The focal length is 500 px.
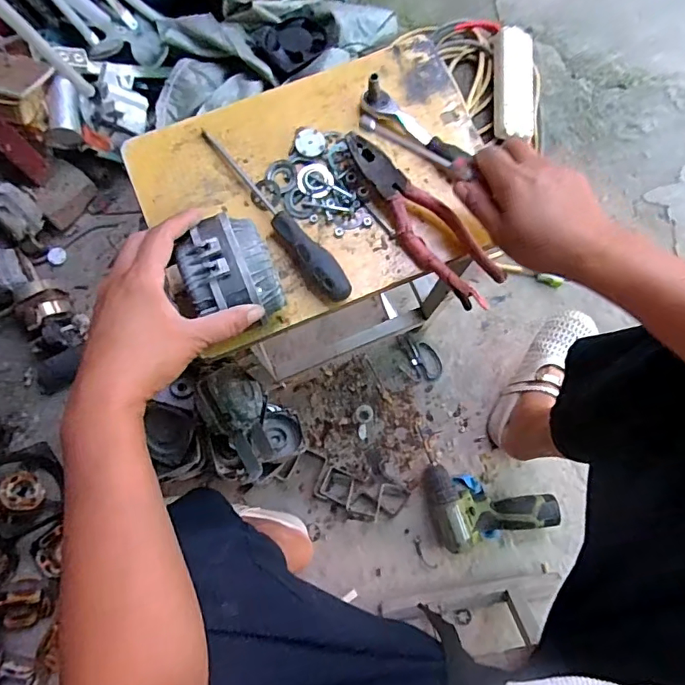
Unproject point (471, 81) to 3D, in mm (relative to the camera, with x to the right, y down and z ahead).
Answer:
(266, -536, 1021)

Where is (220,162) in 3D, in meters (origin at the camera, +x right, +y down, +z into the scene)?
(-0.119, -0.176, 0.486)

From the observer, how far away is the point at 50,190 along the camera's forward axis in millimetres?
875

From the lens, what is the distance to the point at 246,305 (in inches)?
14.81

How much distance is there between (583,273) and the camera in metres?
0.355

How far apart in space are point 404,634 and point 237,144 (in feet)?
1.624

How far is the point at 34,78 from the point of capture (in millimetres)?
794

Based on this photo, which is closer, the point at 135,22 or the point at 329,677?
the point at 329,677

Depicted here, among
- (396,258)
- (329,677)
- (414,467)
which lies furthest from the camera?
(414,467)

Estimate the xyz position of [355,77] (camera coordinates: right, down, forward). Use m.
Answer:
(0.013, -0.269, 0.504)

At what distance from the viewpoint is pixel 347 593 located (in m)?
0.794

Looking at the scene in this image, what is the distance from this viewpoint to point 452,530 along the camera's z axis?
77.8 cm

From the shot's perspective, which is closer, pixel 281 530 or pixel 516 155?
pixel 516 155

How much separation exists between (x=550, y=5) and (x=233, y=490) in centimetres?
121.8

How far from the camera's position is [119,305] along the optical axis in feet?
1.097

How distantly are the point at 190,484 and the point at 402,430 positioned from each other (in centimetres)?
37.0

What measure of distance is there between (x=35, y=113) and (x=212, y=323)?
0.698m

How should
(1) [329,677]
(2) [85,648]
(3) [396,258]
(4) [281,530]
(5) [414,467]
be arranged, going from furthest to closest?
(5) [414,467] > (4) [281,530] > (3) [396,258] > (1) [329,677] > (2) [85,648]

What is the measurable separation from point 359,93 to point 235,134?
0.427ft

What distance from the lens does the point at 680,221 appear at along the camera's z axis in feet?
3.198

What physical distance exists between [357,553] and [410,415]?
9.62 inches

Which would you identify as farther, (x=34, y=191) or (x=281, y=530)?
(x=34, y=191)

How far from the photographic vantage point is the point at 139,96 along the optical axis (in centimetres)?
87.3
